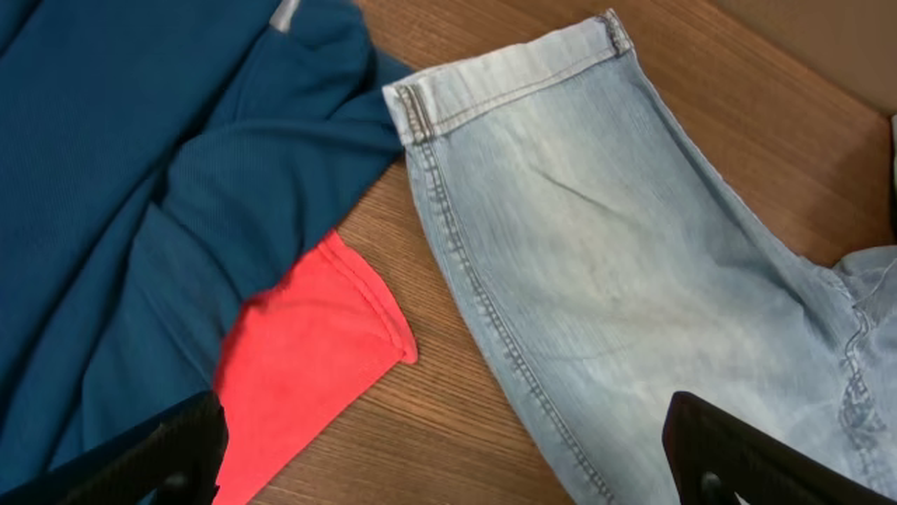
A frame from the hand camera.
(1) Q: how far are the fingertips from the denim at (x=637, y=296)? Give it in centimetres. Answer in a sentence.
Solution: The gap from the gripper tips to the denim at (x=637, y=296) is around 25.2 cm.
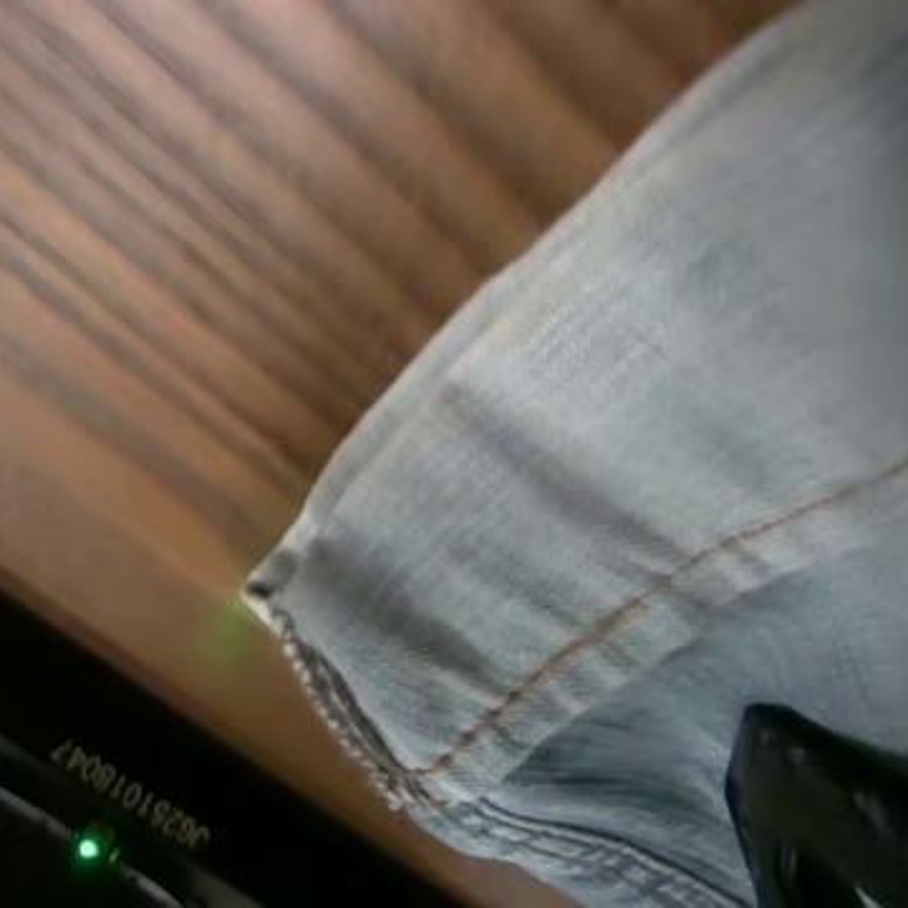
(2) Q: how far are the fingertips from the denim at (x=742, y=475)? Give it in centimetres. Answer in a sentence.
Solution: The gap from the gripper tips to the denim at (x=742, y=475) is around 5.4 cm.
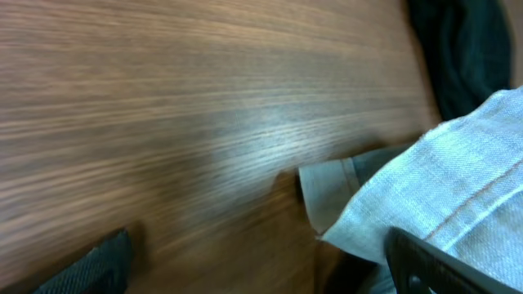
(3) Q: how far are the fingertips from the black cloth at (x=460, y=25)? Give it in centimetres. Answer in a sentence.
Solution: The gap from the gripper tips to the black cloth at (x=460, y=25) is around 36.6 cm.
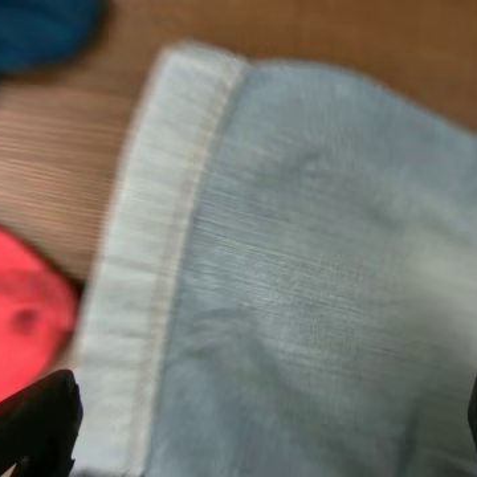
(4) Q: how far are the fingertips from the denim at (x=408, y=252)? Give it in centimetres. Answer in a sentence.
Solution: The gap from the gripper tips to the denim at (x=408, y=252) is around 16.6 cm.
